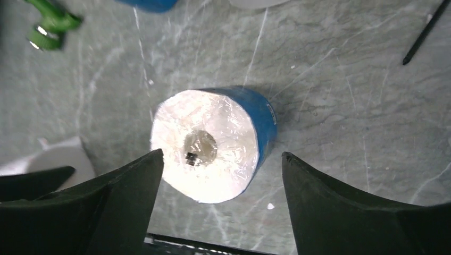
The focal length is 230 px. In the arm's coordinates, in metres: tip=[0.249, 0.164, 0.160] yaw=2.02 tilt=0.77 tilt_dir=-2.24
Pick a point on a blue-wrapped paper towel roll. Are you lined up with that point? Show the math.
Blue-wrapped paper towel roll: pixel (215, 127)
Spot straight below the gripper: (245, 138)
Gap right in the image ≈ -0.028 m
Gap up in the image ≈ 0.008 m
Image right, in the arm's axes = (cos(yaw), sin(yaw)) = (cos(2.02), sin(2.02)) = (-0.434, 0.901)
Image up, in the arm's axes = (-sin(yaw), cos(yaw)) = (-0.901, -0.434)
Move = gap right × image right + gap up × image up = -0.028 × (-0.434, 0.901) + 0.008 × (-0.901, -0.434) = (0.005, -0.029) m
New position = tip + move = (0.249, 0.164) + (0.005, -0.029) = (0.254, 0.135) m
Distance to move = √(0.005² + (-0.029)²) = 0.029 m
Lined up (within 0.02 m)? 0.029 ≥ 0.02, so no
